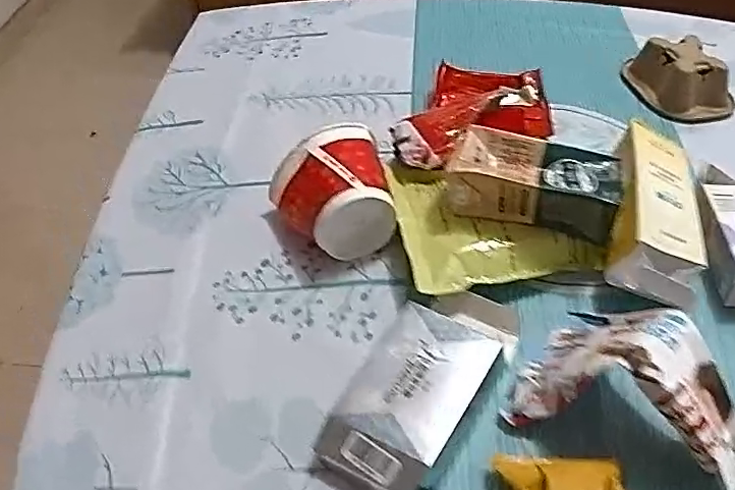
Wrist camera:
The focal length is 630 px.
Question: Which horizontal direction does the red paper cup take toward the flat yellow-green bag at (483, 245) in this image, right or left?
Answer: right

Question: With the red paper cup as reference, answer right or left: where is the torn white wrapper in the image?
Answer: right

Question: Does the red paper cup have a width smaller than 0.1m? (Y/N)
Answer: Y

Question: I need the silver box at (405, 402) at the torn white wrapper. Do I move it left or right in the picture?
Answer: right

